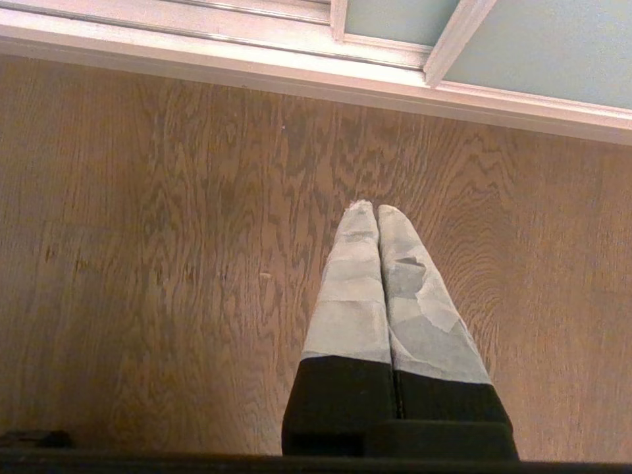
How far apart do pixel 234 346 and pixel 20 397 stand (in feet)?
0.931

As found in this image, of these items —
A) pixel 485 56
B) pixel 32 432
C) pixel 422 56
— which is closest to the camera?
pixel 485 56

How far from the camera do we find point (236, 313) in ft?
1.879

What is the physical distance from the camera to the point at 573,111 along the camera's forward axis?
510 millimetres

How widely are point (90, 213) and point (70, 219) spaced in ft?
0.091

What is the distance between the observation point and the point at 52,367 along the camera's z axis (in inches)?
22.35

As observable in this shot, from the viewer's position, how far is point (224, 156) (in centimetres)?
58.1

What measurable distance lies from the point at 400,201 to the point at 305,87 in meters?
0.198

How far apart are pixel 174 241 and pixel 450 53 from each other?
407 millimetres

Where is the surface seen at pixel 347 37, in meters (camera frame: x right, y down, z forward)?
(0.037, -0.237, 0.504)

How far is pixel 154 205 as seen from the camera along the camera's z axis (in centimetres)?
57.7

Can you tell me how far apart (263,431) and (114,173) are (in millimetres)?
398

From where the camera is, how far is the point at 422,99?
54.0 centimetres

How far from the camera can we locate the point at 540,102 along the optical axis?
50.5 cm

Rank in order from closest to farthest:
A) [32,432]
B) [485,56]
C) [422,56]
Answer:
[485,56]
[422,56]
[32,432]

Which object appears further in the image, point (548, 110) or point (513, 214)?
point (513, 214)

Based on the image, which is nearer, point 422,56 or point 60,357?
point 422,56

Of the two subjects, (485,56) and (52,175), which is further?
(52,175)

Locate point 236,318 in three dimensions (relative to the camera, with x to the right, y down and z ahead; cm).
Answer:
(-10.6, 10.9, 57.2)

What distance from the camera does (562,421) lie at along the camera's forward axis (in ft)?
1.878

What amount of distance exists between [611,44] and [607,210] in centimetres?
28.6

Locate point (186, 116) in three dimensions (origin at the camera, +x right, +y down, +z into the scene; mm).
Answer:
(-174, -163, 582)

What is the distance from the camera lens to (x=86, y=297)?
1.876ft
